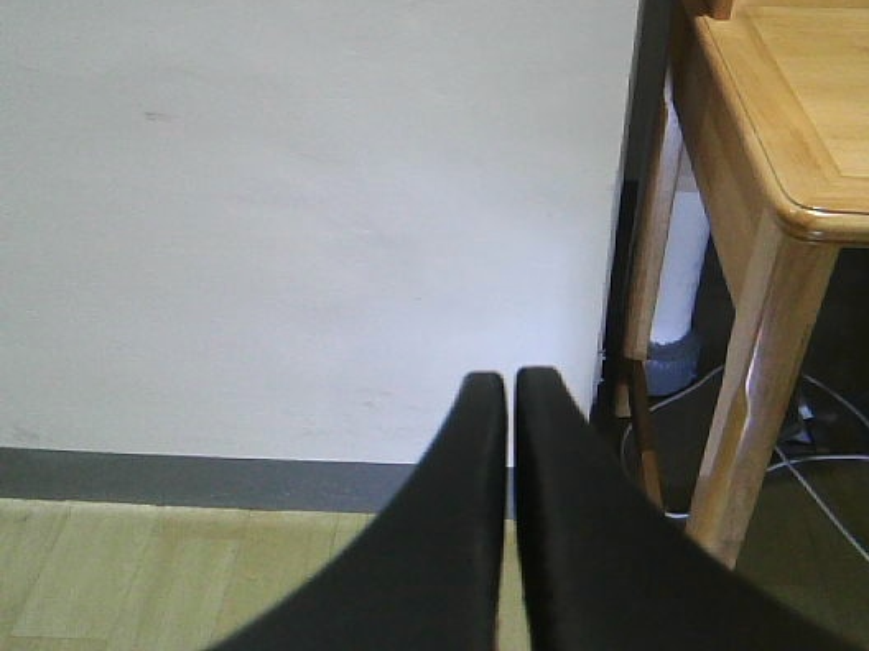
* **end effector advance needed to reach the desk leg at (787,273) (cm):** 37.6
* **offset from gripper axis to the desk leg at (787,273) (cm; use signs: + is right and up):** (+18.6, -15.5)
